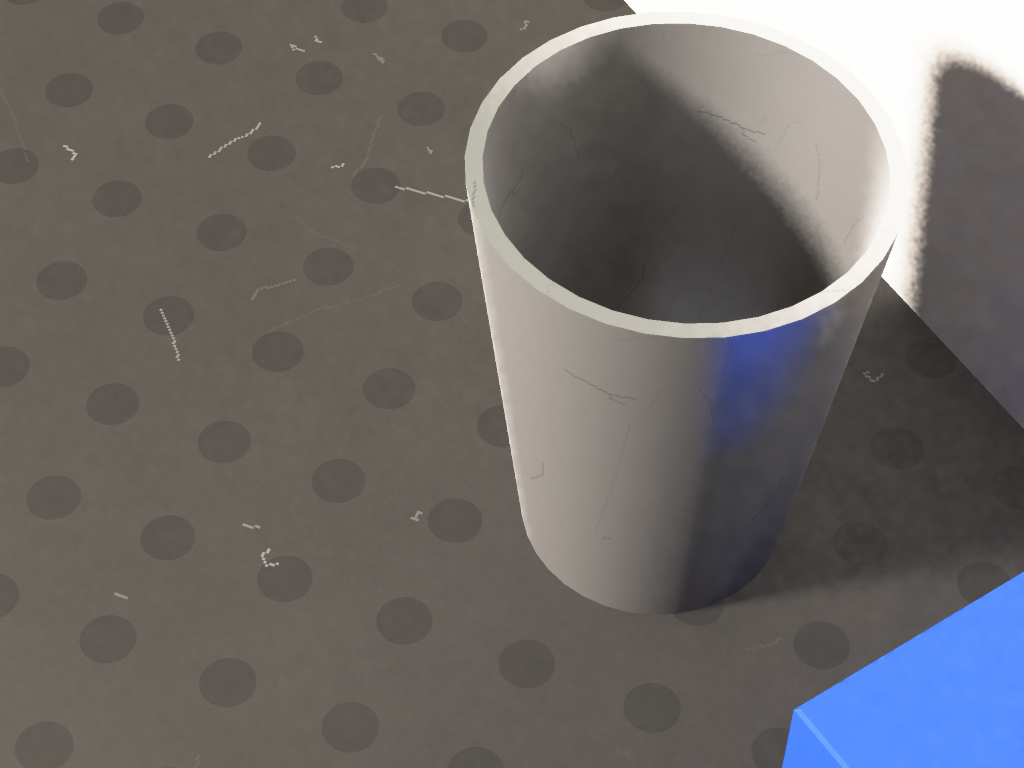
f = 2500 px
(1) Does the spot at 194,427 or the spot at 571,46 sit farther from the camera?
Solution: the spot at 194,427
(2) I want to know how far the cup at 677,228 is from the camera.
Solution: approximately 47.1 centimeters
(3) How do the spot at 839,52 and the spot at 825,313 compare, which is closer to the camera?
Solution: the spot at 825,313
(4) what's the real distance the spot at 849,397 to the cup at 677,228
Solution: approximately 6.3 centimeters
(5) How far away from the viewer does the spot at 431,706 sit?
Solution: approximately 46.5 centimeters
